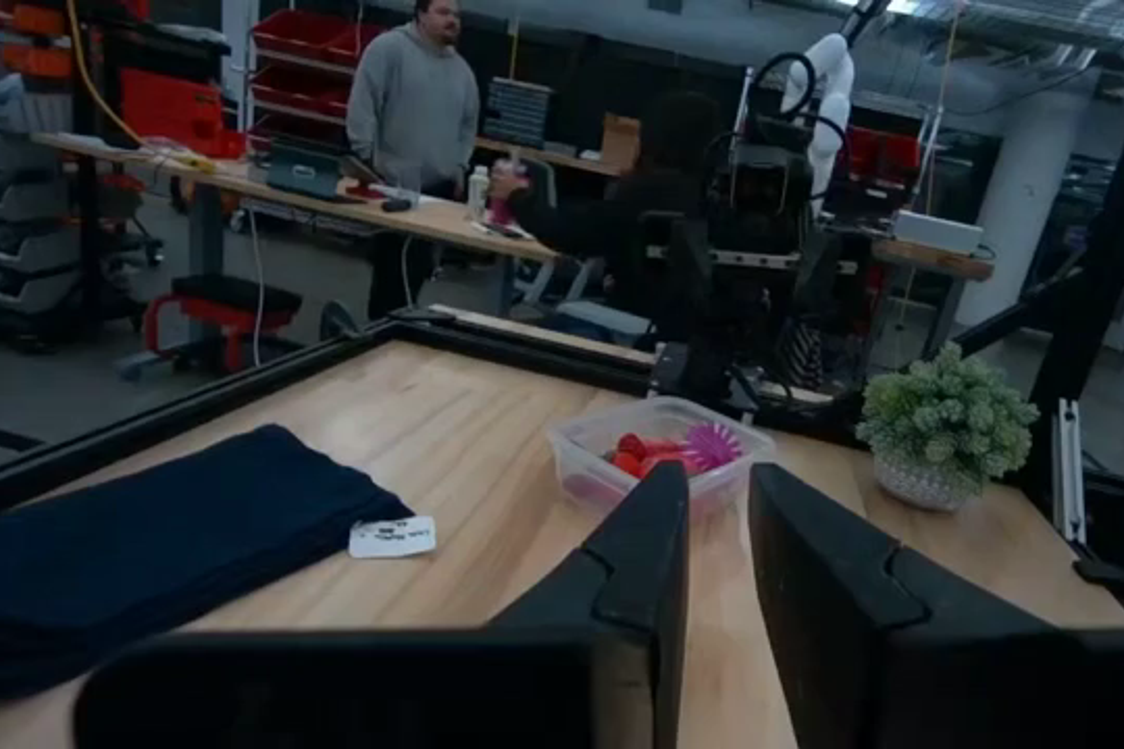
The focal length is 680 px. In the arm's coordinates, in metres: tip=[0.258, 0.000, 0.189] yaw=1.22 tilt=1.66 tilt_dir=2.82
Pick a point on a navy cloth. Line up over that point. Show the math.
Navy cloth: at (119, 558)
Spot straight below the gripper: below the image
Error right in the image ≈ -0.247 m
Error up in the image ≈ 0.204 m
Image right, in the arm's axes = (cos(yaw), sin(yaw)) = (cos(1.22), sin(1.22)) = (0.344, 0.939)
Image up, in the arm's axes = (-sin(yaw), cos(yaw)) = (-0.939, 0.344)
Move = error right × image right + error up × image up = -0.247 × (0.344, 0.939) + 0.204 × (-0.939, 0.344) = (-0.277, -0.162) m
Goal = tip + move = (0.258, 0.000) + (-0.277, -0.162) = (-0.019, -0.162) m
Length of the move = √((-0.277)² + (-0.162)²) = 0.321 m
Lined up before moving (within 0.02 m)? 0.321 ≥ 0.02, so no
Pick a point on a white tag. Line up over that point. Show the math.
White tag: at (384, 539)
Spot straight below the gripper: below the image
Error right in the image ≈ -0.140 m
Error up in the image ≈ 0.279 m
Image right, in the arm's axes = (cos(yaw), sin(yaw)) = (cos(1.22), sin(1.22)) = (0.344, 0.939)
Image up, in the arm's axes = (-sin(yaw), cos(yaw)) = (-0.939, 0.344)
Move = error right × image right + error up × image up = -0.140 × (0.344, 0.939) + 0.279 × (-0.939, 0.344) = (-0.310, -0.035) m
Goal = tip + move = (0.258, 0.000) + (-0.310, -0.035) = (-0.052, -0.035) m
Length of the move = √((-0.310)² + (-0.035)²) = 0.312 m
Lined up before moving (within 0.02 m)? 0.312 ≥ 0.02, so no
